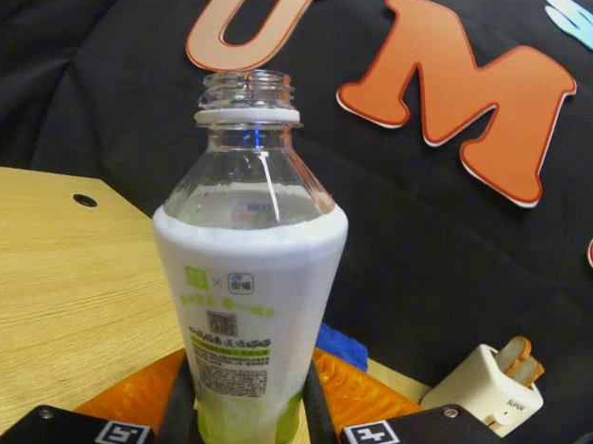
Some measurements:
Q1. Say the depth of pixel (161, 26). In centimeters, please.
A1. 48

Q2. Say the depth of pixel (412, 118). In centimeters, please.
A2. 38

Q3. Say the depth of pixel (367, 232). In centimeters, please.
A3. 42

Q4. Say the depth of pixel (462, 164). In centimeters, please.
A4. 37

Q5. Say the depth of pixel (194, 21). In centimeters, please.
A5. 49

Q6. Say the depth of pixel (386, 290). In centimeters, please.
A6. 42

